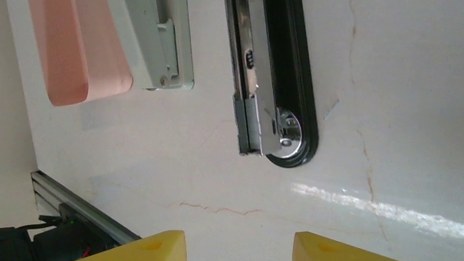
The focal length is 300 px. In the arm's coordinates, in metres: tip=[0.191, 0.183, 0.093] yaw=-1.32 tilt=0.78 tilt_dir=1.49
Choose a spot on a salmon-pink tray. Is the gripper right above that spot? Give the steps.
Salmon-pink tray: at (68, 30)
Spot straight below the gripper: (351, 176)
Error right in the image ~ -0.336 m
Error up in the image ~ 0.093 m
Image right, in the arm's axes = (cos(yaw), sin(yaw)) = (cos(-1.32), sin(-1.32)) = (0.248, -0.969)
Image up, in the arm's axes = (-sin(yaw), cos(yaw)) = (0.969, 0.248)
Move = error right * image right + error up * image up = -0.336 * (0.248, -0.969) + 0.093 * (0.969, 0.248) = (0.007, 0.349) m
New position = tip + move = (0.191, 0.183) + (0.007, 0.349) = (0.198, 0.532) m
Distance to move = sqrt(0.007**2 + 0.349**2) = 0.349 m
Lined up (within 0.02 m)? 0.349 >= 0.02, so no
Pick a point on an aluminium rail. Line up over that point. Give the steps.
Aluminium rail: at (106, 222)
Spot straight below the gripper: (351, 176)
Error right in the image ~ -0.329 m
Error up in the image ~ -0.156 m
Image right, in the arm's axes = (cos(yaw), sin(yaw)) = (cos(-1.32), sin(-1.32)) = (0.248, -0.969)
Image up, in the arm's axes = (-sin(yaw), cos(yaw)) = (0.969, 0.248)
Move = error right * image right + error up * image up = -0.329 * (0.248, -0.969) + (-0.156) * (0.969, 0.248) = (-0.233, 0.280) m
New position = tip + move = (0.191, 0.183) + (-0.233, 0.280) = (-0.042, 0.463) m
Distance to move = sqrt((-0.233)**2 + 0.280**2) = 0.364 m
Lined up before moving (within 0.02 m)? 0.364 >= 0.02, so no
